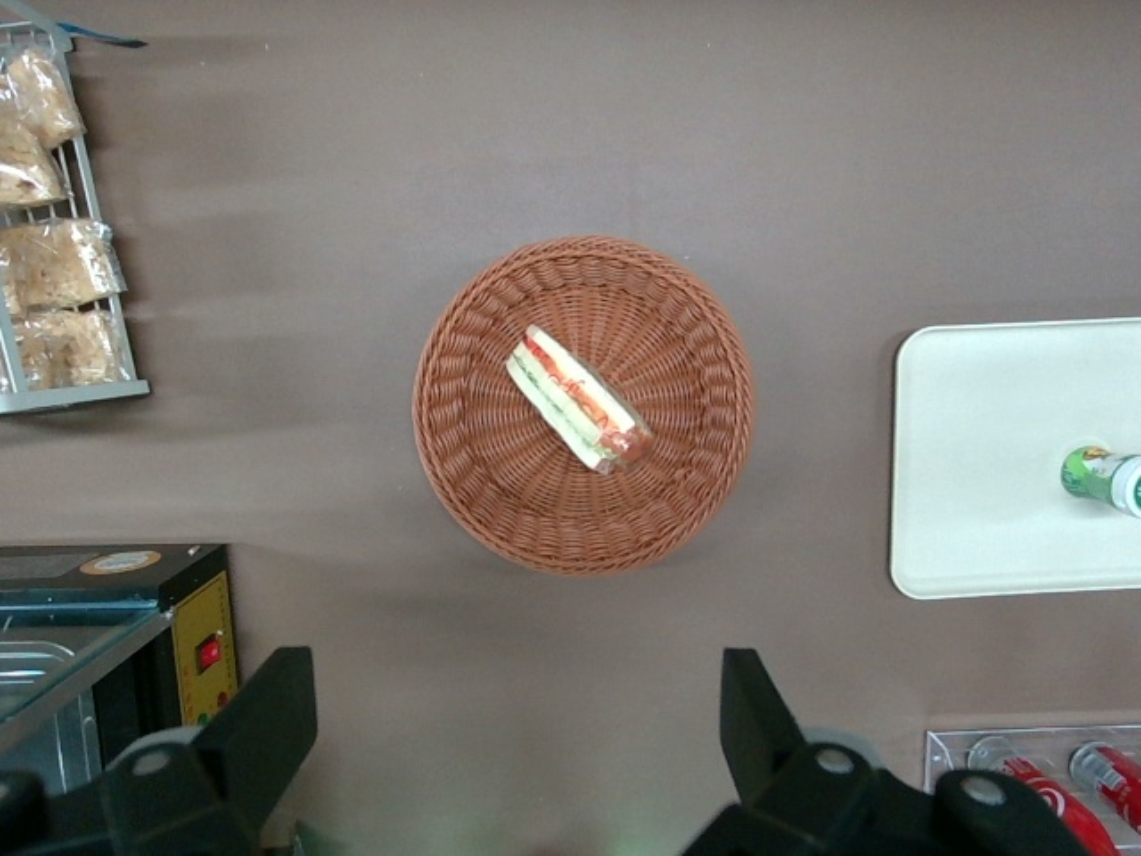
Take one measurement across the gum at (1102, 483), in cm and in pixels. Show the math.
True size ≈ 4.7 cm
Edge pixels: (1099, 502), (1108, 451)
Apparent size = √((1108 - 1099)² + (502 - 451)²) = 52 px
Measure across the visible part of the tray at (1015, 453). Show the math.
True size ≈ 25.6 cm
Edge pixels: (1015, 323), (1015, 594)
Apparent size = 594 - 323 = 271 px
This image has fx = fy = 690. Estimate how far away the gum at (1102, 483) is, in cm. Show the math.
Depth = focal length × true size / apparent size = 690 × 4.7 / 52 = 62.4 cm
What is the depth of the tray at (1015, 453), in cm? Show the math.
Depth = focal length × true size / apparent size = 690 × 25.6 / 271 = 65.2 cm
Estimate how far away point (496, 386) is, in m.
0.602
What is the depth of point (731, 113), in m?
0.586
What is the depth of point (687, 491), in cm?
59.8
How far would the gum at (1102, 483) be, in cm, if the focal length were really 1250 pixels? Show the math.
Depth = focal length × true size / apparent size = 1250 × 4.7 / 52 = 113.0 cm
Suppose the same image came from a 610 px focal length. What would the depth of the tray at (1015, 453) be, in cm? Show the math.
Depth = focal length × true size / apparent size = 610 × 25.6 / 271 = 57.6 cm
